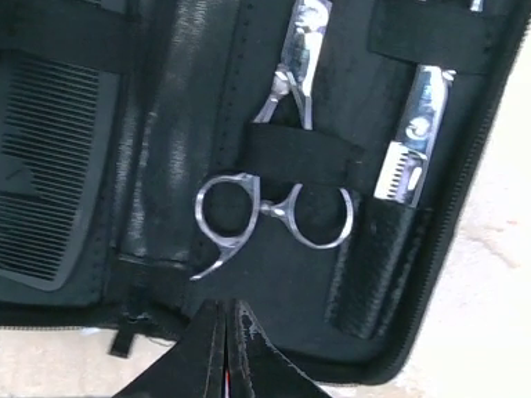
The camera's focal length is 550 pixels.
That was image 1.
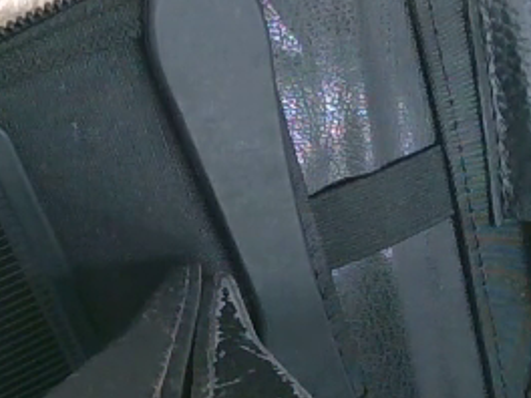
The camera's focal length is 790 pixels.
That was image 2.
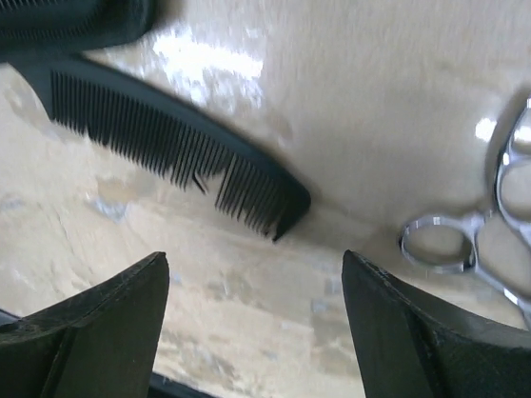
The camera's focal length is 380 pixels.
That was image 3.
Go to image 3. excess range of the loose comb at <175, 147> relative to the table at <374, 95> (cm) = 3.2
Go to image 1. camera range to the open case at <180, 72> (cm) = 18.4
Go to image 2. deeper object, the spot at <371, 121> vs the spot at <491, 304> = spot at <491, 304>
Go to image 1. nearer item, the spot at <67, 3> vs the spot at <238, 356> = spot at <238, 356>
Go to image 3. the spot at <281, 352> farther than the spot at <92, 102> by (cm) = 5.4
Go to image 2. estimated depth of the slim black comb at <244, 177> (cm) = 14.6
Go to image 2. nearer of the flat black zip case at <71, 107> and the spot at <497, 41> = flat black zip case at <71, 107>
